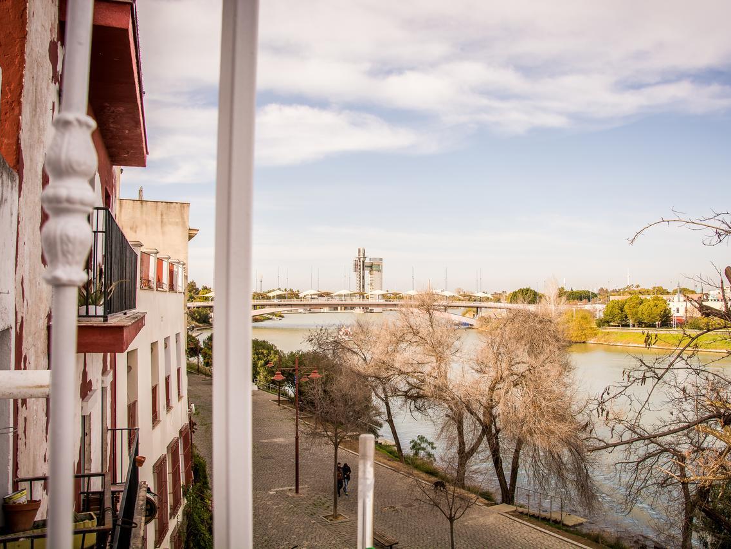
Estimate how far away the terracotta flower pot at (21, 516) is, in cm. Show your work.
Edge pixels: (2, 507), (40, 507)
True size ≈ 20.5 cm
Size in the image = 40 − 2 = 38 px
Focal length ≈ 580 px
Distance from the camera = focal length × true size ÷ size in the image = 580 × 20.5 ÷ 38 = 312.9 cm
